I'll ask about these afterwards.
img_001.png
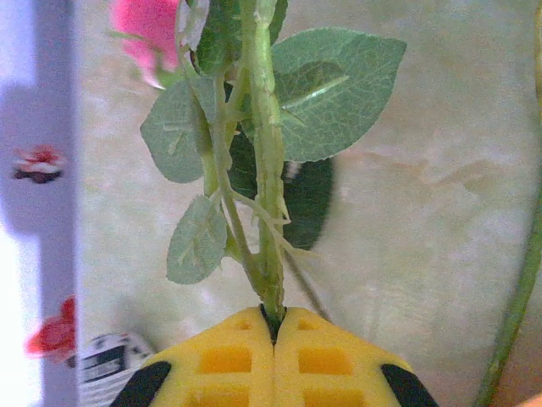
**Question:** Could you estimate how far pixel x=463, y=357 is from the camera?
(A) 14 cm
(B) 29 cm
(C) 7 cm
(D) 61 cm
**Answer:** (A)

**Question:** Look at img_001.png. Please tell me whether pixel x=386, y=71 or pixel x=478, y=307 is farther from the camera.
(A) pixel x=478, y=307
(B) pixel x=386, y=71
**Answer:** (A)

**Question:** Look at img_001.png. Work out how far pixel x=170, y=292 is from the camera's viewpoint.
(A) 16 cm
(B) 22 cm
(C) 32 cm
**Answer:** (B)

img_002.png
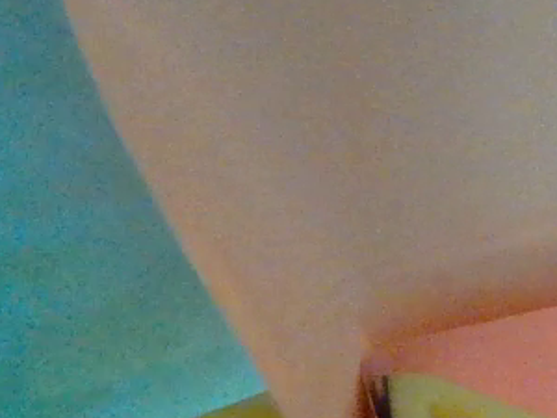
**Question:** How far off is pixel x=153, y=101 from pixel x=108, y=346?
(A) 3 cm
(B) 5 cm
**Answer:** (A)

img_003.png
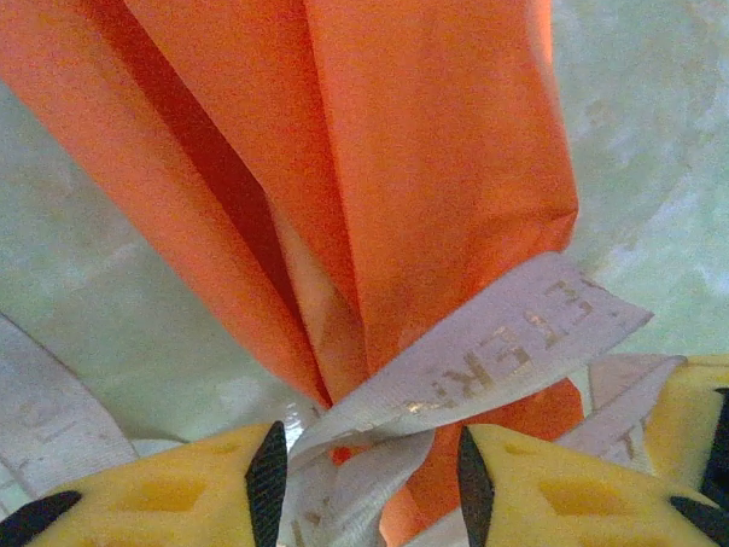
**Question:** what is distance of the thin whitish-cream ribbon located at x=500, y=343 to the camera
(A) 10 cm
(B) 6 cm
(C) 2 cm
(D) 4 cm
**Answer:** (A)

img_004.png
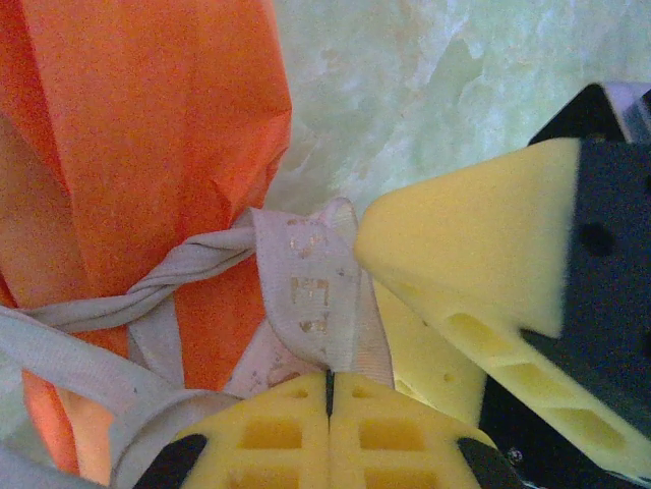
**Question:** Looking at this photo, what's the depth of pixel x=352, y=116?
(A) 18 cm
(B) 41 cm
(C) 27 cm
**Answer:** (A)

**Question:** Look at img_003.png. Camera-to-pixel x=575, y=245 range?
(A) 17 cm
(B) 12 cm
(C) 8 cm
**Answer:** (A)

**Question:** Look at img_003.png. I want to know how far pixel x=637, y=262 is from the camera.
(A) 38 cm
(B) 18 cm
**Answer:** (B)

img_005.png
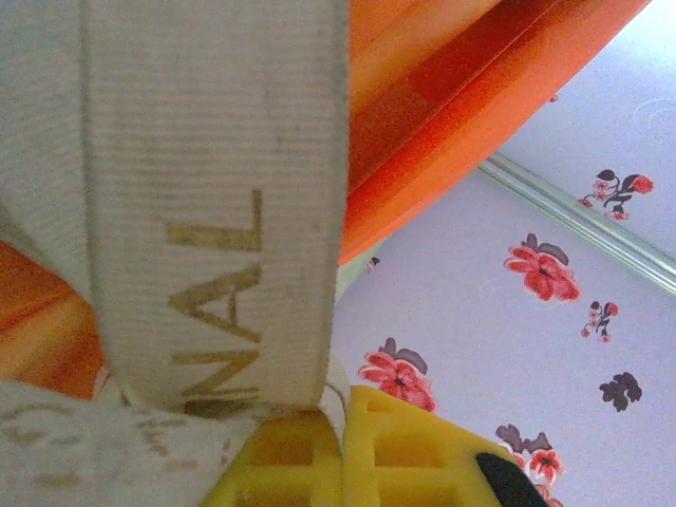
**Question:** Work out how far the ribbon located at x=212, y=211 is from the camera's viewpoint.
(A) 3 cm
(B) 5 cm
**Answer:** (B)

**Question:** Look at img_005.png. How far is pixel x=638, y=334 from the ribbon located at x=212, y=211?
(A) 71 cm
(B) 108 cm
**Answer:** (A)

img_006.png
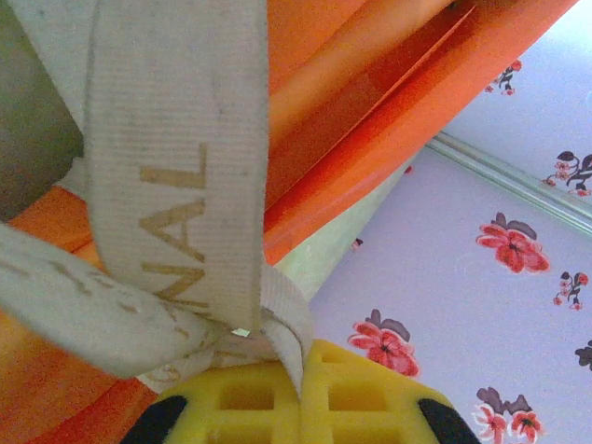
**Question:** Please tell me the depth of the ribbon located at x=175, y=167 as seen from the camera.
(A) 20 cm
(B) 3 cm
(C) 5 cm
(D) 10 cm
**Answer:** (C)

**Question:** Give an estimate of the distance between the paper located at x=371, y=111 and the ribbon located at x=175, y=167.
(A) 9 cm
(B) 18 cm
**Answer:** (A)

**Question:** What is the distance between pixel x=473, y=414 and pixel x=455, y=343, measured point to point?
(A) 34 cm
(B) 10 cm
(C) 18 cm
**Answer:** (B)

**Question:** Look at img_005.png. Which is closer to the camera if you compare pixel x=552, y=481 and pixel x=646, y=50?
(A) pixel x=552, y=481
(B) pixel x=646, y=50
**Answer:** (B)

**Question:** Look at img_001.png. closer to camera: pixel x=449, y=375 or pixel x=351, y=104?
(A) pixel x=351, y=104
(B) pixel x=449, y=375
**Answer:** (A)

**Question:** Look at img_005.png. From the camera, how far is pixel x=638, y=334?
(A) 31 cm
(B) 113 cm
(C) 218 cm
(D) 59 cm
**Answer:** (D)

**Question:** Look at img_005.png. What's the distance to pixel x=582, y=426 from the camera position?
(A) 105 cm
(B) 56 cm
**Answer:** (B)

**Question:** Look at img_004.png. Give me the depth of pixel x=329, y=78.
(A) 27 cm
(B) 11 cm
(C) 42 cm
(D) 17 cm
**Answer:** (D)

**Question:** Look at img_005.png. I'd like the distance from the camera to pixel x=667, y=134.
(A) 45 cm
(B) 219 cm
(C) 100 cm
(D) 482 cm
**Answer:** (A)

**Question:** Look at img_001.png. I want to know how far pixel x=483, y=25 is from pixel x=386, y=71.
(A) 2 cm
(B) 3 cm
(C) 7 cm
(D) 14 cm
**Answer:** (C)

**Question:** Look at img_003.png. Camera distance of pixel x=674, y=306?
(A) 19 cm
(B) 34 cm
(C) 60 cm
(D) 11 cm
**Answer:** (A)

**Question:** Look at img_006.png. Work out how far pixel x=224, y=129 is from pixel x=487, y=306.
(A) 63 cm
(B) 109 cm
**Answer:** (A)

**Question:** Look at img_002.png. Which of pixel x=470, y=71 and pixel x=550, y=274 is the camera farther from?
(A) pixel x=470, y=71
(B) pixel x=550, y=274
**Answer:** (B)

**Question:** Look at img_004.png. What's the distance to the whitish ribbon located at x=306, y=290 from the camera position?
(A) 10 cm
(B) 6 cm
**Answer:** (A)

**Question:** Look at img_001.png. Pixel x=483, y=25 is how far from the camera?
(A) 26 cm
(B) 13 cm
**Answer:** (B)

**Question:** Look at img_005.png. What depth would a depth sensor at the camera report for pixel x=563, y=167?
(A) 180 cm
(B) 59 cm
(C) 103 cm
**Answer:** (B)

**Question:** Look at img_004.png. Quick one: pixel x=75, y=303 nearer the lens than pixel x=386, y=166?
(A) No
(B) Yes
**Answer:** (B)

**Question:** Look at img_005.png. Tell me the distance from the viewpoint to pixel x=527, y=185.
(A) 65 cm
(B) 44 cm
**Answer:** (A)

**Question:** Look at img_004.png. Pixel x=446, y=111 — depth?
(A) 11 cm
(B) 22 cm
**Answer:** (B)

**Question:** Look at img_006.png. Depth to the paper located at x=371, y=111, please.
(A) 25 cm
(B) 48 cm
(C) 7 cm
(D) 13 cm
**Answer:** (D)

